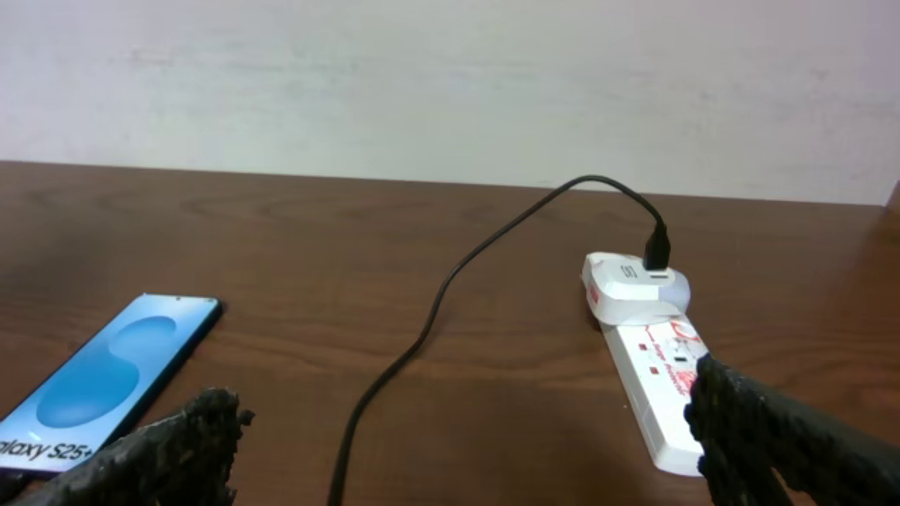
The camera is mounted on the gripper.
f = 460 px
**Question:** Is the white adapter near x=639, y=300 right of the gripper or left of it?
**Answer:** Right.

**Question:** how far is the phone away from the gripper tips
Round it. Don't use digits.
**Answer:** Twenty-nine centimetres.

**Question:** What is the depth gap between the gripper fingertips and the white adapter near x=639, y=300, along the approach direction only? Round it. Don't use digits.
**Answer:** Twenty-one centimetres.

